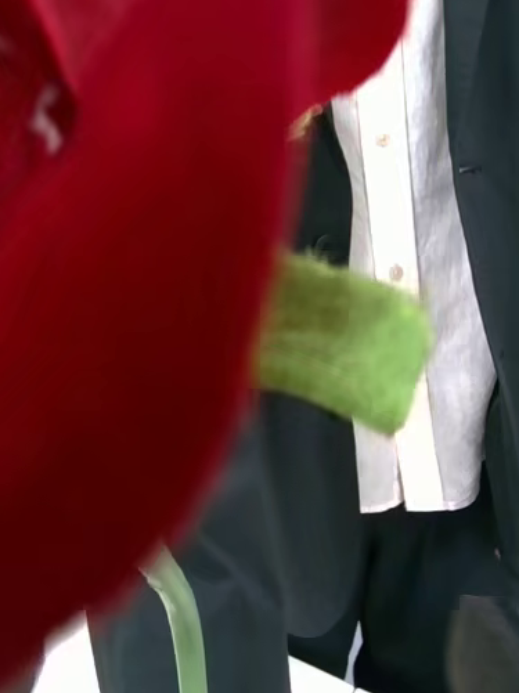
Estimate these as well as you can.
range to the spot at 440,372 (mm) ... 357
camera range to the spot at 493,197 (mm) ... 318
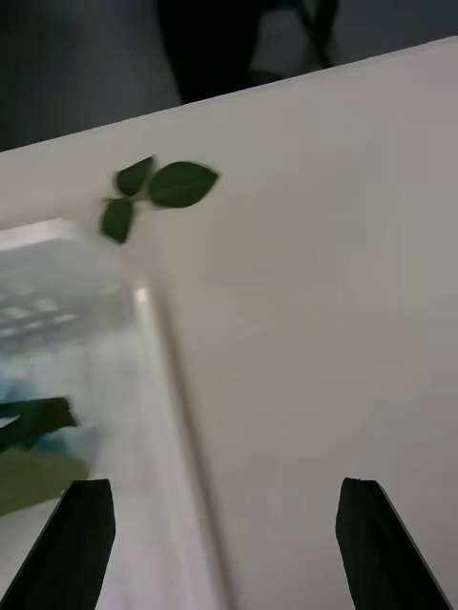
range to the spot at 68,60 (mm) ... 1126
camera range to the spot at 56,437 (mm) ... 310
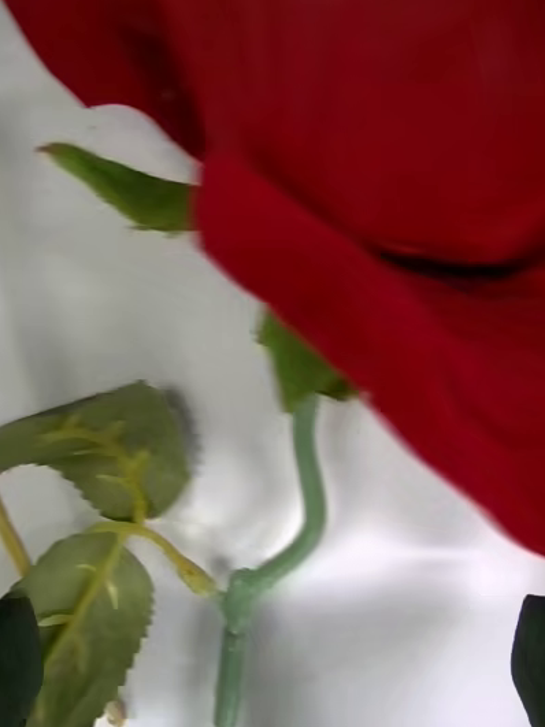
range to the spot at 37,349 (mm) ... 105
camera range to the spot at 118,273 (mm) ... 100
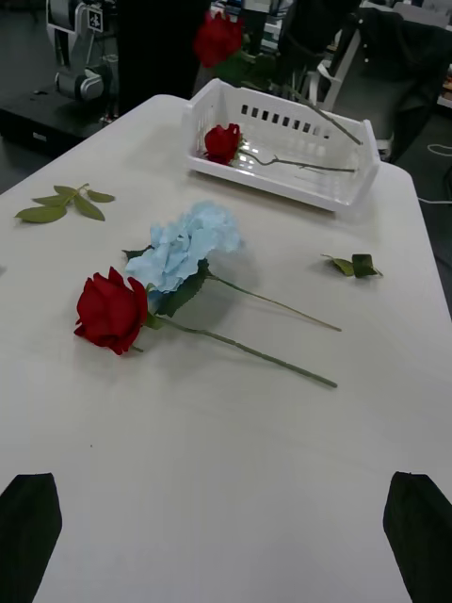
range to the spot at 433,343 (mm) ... 525
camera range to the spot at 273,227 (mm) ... 654
